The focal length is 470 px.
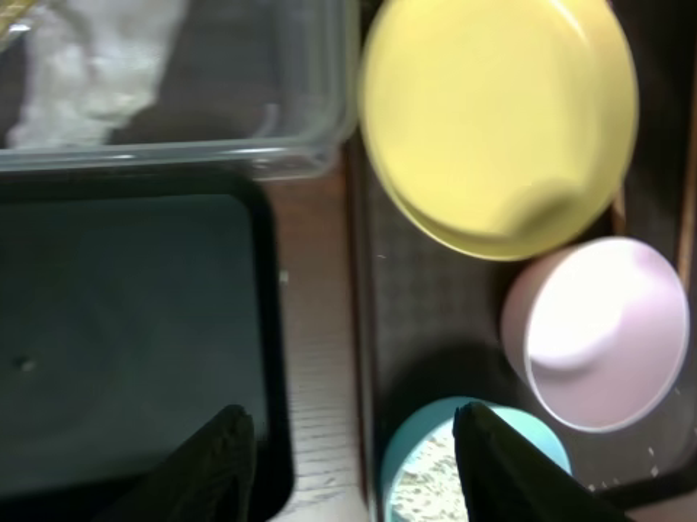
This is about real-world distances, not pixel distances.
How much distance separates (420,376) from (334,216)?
0.384 feet

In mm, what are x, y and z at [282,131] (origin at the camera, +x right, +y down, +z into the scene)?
(-37, -73, 264)

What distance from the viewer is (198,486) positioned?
0.071 metres

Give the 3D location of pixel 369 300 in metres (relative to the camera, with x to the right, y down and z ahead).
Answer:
(0.013, 0.024, 0.290)

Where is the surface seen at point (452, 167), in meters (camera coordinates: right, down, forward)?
(0.064, -0.058, 0.293)

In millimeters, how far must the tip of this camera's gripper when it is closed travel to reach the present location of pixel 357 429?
216

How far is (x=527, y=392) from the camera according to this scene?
32.7cm

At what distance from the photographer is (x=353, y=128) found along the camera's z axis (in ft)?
0.892

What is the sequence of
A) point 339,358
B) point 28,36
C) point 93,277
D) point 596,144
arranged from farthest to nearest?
point 596,144
point 339,358
point 93,277
point 28,36

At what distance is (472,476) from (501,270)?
25.3 centimetres

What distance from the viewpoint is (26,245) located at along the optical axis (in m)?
0.240

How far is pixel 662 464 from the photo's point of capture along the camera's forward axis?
0.366 meters

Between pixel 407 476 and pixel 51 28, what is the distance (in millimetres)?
306

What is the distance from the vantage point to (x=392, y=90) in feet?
0.908

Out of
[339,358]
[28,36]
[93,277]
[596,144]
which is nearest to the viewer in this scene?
[28,36]

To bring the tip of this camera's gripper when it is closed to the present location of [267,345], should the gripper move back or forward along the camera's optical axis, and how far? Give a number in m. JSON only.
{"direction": "forward", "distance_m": 0.182}

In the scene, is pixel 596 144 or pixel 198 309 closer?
pixel 198 309

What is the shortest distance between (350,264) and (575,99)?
7.29 inches

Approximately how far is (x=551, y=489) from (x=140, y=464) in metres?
0.264

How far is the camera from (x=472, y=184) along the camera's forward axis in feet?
0.977

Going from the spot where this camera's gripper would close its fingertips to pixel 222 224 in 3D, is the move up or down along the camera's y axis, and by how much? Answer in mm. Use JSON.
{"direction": "up", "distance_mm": 55}

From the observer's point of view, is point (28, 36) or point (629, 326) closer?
point (28, 36)

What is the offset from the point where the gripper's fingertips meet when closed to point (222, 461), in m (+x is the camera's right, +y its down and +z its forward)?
(-0.021, 0.001, -0.014)

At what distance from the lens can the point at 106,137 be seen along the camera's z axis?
240mm

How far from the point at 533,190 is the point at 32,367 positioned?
1.022ft

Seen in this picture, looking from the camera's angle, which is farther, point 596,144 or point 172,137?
point 596,144

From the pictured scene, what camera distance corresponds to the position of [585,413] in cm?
29.1
